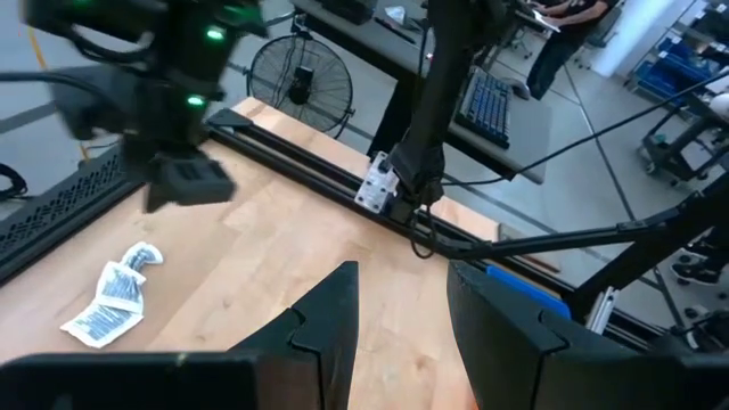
(1) Please tell me the depth of the small white packet at (103,322) as seen from the camera.
Solution: 38.2 centimeters.
(2) For pointing straight at the small white packet at (103,322), is the needed shift up or down in the camera frame?
Solution: Down.
(3) Is the small white packet at (103,322) on the gripper's right or left side?
Solution: Left.
